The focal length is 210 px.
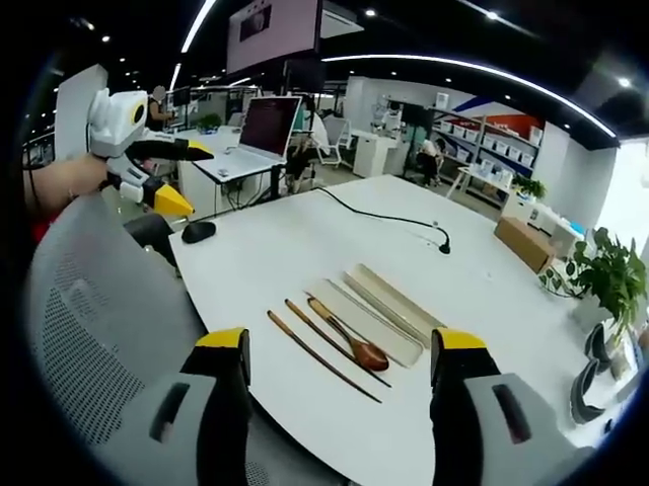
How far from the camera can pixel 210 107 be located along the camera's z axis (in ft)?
12.22

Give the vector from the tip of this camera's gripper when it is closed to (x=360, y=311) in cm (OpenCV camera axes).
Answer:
(3.6, 7.9, 24.4)

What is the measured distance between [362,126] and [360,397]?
6.53 metres

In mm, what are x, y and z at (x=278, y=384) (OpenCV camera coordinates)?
(-77, 201, 235)

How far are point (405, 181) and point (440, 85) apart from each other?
5673 mm

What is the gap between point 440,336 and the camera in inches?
3.51

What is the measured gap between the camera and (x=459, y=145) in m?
4.43

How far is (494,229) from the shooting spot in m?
0.85

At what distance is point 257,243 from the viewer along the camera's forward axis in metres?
0.50

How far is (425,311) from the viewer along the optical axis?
1.161 feet

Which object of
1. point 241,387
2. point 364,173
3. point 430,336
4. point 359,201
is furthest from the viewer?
point 364,173

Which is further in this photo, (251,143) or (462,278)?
(251,143)

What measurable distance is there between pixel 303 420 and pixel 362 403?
3.27 inches

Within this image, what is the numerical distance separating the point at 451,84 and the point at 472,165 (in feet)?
10.99

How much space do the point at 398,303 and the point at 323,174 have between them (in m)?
3.26

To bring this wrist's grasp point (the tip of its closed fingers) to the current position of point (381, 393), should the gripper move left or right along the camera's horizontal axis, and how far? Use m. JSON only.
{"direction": "right", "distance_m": 0.056}

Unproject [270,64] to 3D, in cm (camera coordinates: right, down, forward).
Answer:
(-26.7, -71.8, 64.7)

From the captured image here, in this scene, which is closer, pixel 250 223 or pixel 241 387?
pixel 241 387

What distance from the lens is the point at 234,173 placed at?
59.4cm

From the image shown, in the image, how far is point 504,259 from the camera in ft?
2.02

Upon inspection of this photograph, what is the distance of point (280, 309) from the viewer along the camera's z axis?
350 millimetres

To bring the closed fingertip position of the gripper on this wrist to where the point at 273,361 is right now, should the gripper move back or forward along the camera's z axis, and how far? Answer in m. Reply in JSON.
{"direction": "forward", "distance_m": 0.137}

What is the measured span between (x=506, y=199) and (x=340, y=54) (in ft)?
16.45

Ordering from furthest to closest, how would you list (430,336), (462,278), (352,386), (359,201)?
1. (359,201)
2. (462,278)
3. (430,336)
4. (352,386)

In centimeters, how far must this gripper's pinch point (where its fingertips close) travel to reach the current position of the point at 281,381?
20.1

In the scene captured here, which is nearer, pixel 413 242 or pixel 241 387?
pixel 241 387

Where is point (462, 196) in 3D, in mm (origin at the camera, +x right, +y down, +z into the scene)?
(2622, -824, 3791)
